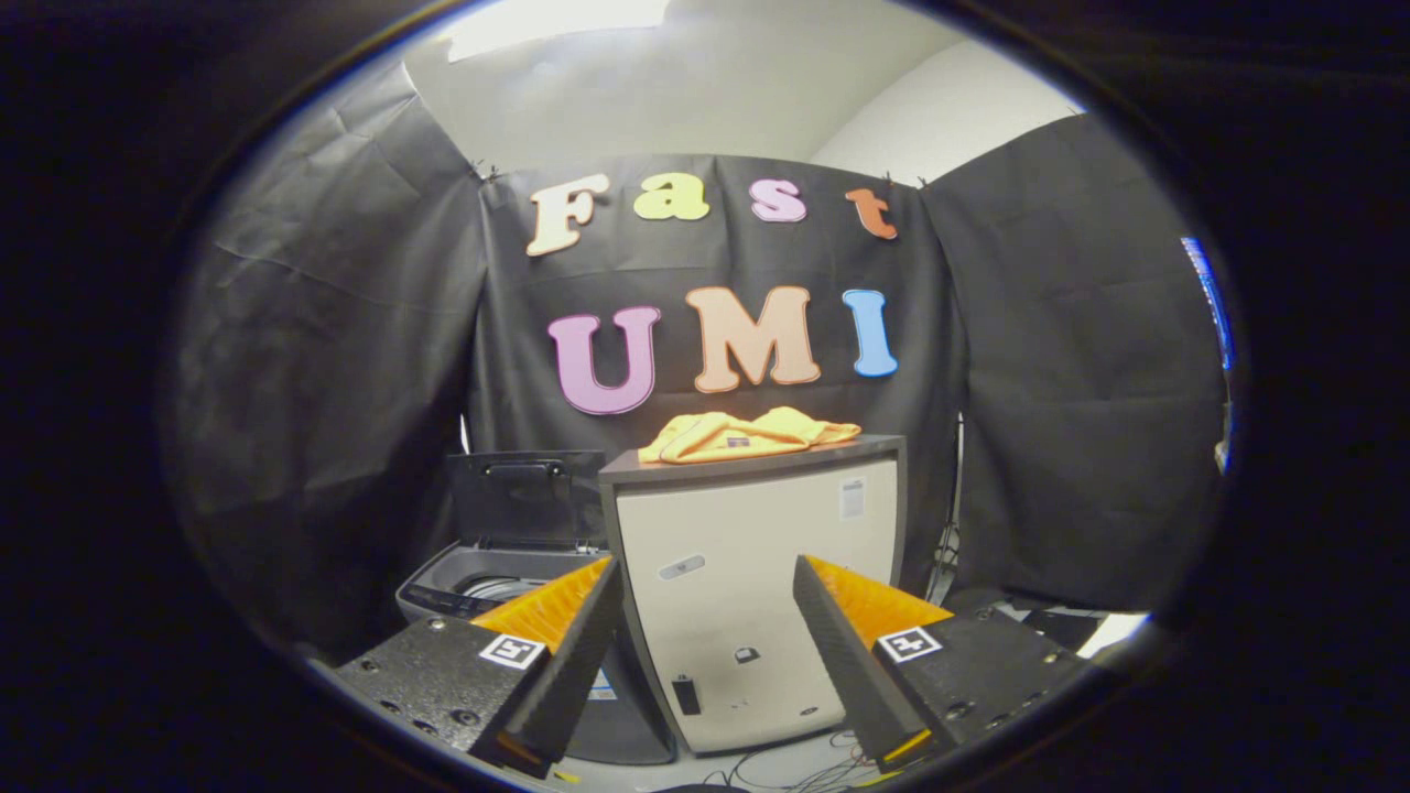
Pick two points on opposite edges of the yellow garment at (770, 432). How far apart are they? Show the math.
Real size ≈ 27.2 cm
Edge pixels: (652, 442), (854, 425)
Apparent size = sqrt((854 - 652)^2 + (442 - 425)^2) = 203 px
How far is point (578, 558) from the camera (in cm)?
60.2
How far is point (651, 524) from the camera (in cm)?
36.2
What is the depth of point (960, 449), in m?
1.025
